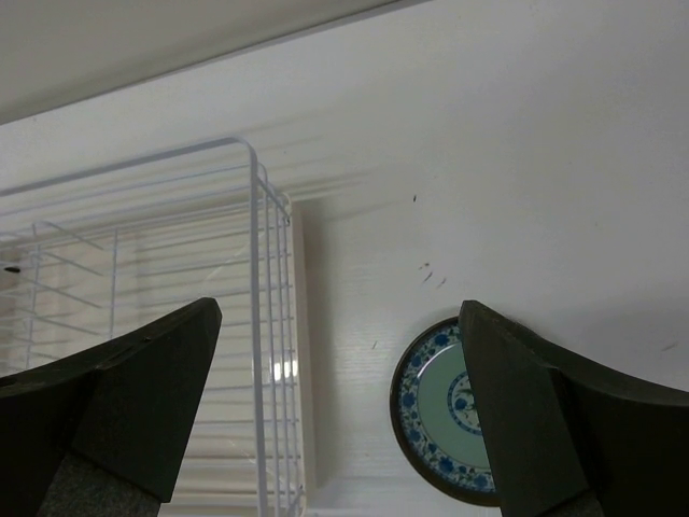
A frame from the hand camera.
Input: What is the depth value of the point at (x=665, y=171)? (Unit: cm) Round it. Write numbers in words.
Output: thirty-six centimetres
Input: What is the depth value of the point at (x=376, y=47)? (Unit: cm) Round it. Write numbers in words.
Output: forty-six centimetres
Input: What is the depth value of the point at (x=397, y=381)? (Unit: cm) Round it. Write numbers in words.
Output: thirty-seven centimetres
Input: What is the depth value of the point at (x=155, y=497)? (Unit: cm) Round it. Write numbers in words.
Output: ten centimetres
